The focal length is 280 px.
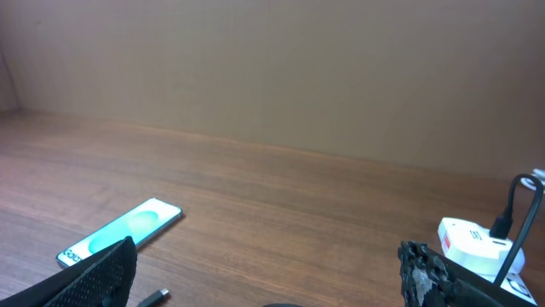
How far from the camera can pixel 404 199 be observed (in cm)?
47.3

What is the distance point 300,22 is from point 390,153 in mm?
333

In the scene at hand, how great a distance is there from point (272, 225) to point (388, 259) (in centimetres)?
15.9

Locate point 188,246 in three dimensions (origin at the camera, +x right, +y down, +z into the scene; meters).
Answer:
(-0.105, 0.120, 0.357)

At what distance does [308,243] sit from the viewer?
0.370m

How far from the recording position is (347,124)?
598 mm

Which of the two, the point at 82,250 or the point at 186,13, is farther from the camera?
the point at 186,13

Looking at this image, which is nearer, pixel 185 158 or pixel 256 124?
pixel 185 158

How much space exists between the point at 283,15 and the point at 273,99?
172 millimetres

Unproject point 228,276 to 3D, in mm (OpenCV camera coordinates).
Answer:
(-47, 142, 316)

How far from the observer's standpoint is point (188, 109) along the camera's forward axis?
0.703 meters

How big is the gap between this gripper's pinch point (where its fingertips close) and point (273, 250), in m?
0.277

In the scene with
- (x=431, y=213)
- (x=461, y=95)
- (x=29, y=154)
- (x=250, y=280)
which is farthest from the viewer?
(x=29, y=154)

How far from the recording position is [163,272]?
0.317 metres

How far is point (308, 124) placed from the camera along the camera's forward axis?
24.61 inches

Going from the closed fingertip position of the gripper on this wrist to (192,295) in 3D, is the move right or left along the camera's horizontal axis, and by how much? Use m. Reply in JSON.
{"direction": "left", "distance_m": 0.082}

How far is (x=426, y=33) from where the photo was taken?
494 millimetres

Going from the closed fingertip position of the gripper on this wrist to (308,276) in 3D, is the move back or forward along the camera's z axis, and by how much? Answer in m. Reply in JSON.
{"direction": "forward", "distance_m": 0.225}

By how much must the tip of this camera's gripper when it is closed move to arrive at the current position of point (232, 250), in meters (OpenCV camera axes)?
(-0.048, 0.090, 0.259)

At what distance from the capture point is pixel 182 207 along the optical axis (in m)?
0.431

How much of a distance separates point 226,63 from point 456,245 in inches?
21.21

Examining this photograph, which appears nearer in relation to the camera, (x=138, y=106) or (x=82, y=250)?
(x=82, y=250)

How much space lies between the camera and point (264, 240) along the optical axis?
372 mm

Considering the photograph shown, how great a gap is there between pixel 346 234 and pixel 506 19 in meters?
0.447

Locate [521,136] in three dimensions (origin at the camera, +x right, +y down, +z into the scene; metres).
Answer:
(0.473, -0.030, 0.514)

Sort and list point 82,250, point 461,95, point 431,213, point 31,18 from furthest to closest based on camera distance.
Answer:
point 31,18
point 461,95
point 431,213
point 82,250

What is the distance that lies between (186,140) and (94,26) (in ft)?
1.226
